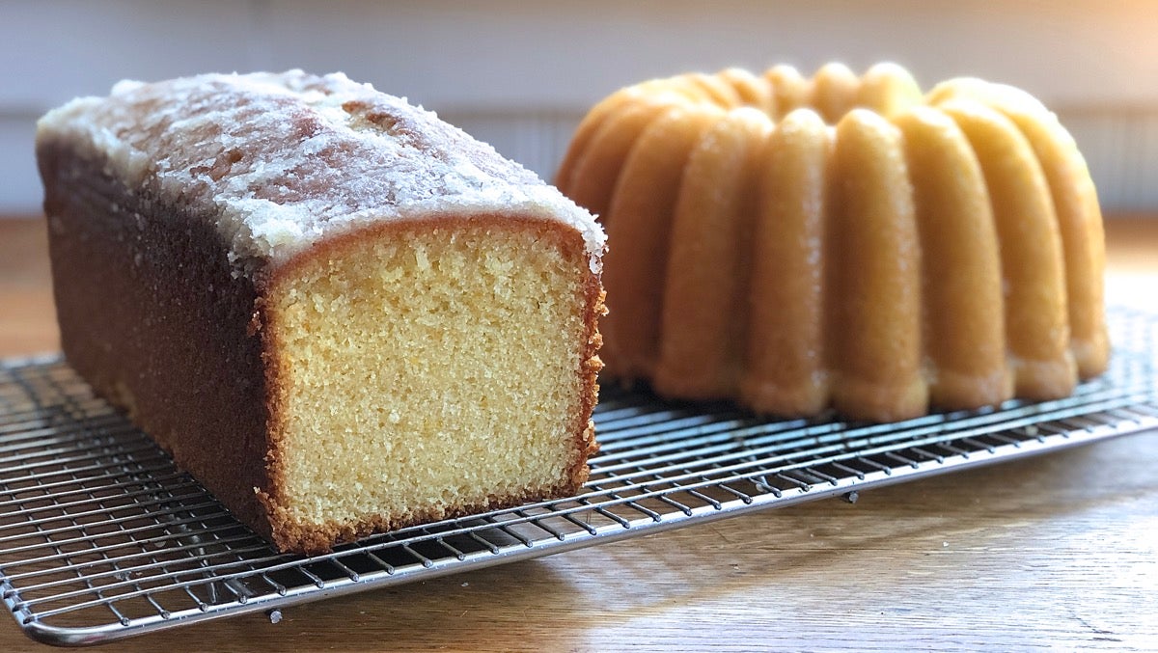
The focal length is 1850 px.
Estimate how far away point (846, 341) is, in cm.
70.8
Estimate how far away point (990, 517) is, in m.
0.640
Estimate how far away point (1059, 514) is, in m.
0.645
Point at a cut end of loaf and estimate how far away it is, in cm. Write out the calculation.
Position in the image: (427, 375)
Opposite edges: (261, 496), (587, 269)
Span in the image = √((587 − 261)² + (496 − 269)²) = 397 px
Physical span ≈ 12.5 cm
Distance from the camera = focal length × physical span ÷ span in the image = 1850 × 12.5 ÷ 397 = 58.2 cm
